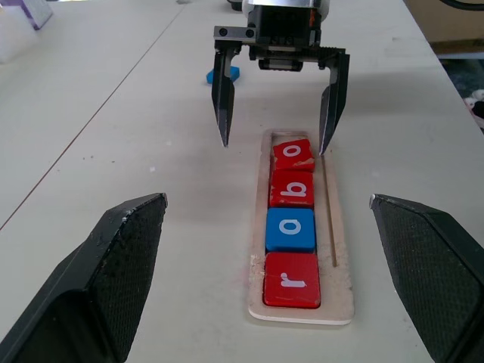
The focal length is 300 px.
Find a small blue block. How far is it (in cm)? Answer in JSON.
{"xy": [290, 228], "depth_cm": 19.6}
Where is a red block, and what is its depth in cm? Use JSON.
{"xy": [291, 279], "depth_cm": 17.3}
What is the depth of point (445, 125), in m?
0.271
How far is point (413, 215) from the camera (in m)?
0.079
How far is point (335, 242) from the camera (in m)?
0.191
